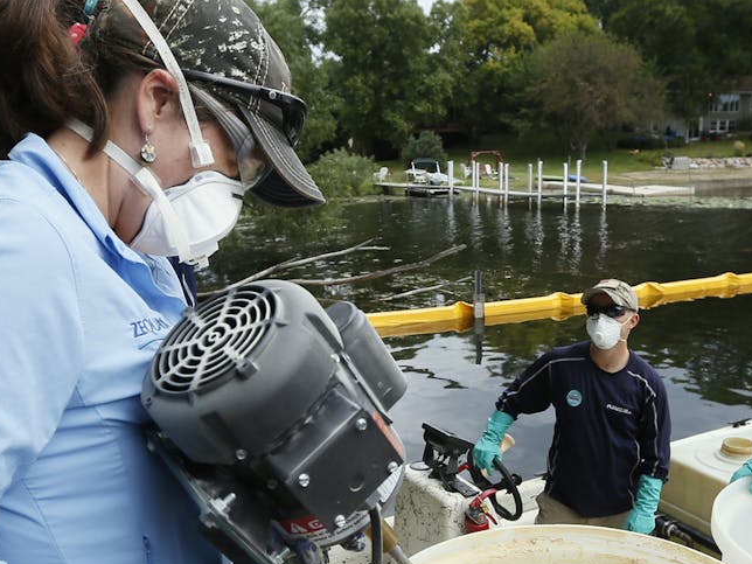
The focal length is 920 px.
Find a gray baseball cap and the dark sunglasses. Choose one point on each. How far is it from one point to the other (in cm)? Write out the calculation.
Gray baseball cap: pixel (234, 72), depth ≈ 82.2 cm
Dark sunglasses: pixel (260, 94), depth ≈ 84.3 cm
Difference in the image plane ≈ 2.4 cm
Depth difference = 84.3 - 82.2 = 2.1 cm
Distance = √(difference in the image plane² + depth difference²) = √(2.4² + 2.1²) = 3.2 cm
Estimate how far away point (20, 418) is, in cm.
58.8
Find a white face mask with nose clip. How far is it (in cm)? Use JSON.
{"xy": [187, 202], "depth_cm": 84.3}
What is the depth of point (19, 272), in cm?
59.5
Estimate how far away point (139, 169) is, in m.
0.801
